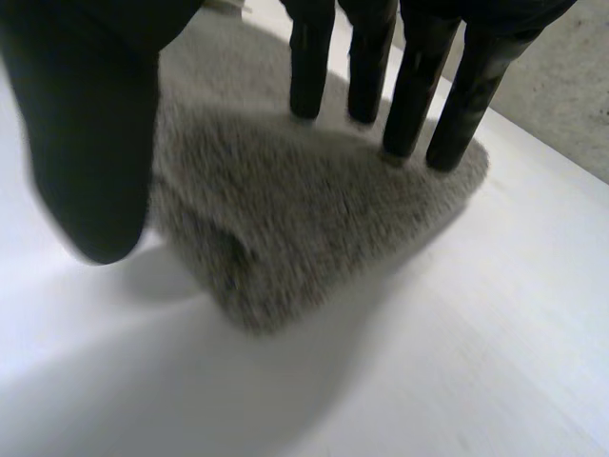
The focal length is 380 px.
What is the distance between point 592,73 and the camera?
0.532 meters

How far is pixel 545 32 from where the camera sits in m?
0.555

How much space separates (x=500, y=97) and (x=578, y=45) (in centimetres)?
11.5

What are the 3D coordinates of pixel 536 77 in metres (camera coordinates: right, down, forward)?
(0.365, -0.229, 0.576)

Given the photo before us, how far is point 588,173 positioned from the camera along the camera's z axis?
55.5cm

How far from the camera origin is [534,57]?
22.50 inches

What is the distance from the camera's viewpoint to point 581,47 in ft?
1.746

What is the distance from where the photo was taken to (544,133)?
23.10 inches

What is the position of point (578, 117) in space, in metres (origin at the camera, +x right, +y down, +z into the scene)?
(0.414, -0.161, 0.554)

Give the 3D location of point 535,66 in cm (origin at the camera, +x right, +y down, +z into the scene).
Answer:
(36.1, -24.6, 57.3)

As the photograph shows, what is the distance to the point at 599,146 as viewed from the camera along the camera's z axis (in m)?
0.546

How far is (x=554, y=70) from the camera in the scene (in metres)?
0.560

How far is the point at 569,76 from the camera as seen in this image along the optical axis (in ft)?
1.803
